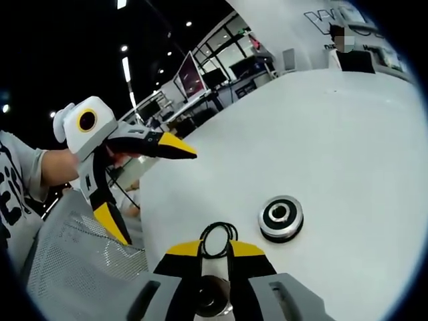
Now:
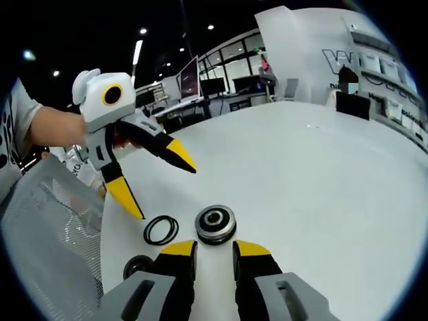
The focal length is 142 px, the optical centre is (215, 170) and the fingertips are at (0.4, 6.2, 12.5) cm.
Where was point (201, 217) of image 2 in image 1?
[264, 213]
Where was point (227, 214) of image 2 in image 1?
[293, 206]
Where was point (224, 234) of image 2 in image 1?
[294, 230]
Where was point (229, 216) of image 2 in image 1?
[295, 208]
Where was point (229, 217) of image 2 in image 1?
[296, 210]
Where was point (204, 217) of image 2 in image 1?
[269, 212]
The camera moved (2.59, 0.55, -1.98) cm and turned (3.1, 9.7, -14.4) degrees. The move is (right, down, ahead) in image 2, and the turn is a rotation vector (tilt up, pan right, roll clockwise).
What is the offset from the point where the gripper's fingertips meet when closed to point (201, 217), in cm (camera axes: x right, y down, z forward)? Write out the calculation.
Match in image 1: (264, 213)
Lens distortion: too large to triangulate
Depth: about 14.4 cm
Right of the camera = (x - centre x) * depth / focal length = (201 - 215) * 14.4 / 142 = -1.4 cm
Down from the camera = (y - centre y) * depth / focal length = (217 - 170) * 14.4 / 142 = 4.8 cm
Offset = (right, down, depth) - fingertips = (-1.4, 4.8, 14.4) - (0.4, 6.2, 12.5) = (-1.8, -1.4, 1.9) cm
Is that point where the fingertips would close? no
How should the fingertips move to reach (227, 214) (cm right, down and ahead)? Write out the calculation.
Match in image 1: (293, 206)
Lens distortion: too large to triangulate
Depth: about 14.0 cm
Right of the camera: about 1.2 cm
Down from the camera: about 4.5 cm
Offset = (right, down, depth) - fingertips = (1.2, 4.5, 14.0) - (0.4, 6.2, 12.5) = (0.8, -1.7, 1.5) cm
Is that point where the fingertips would close? maybe
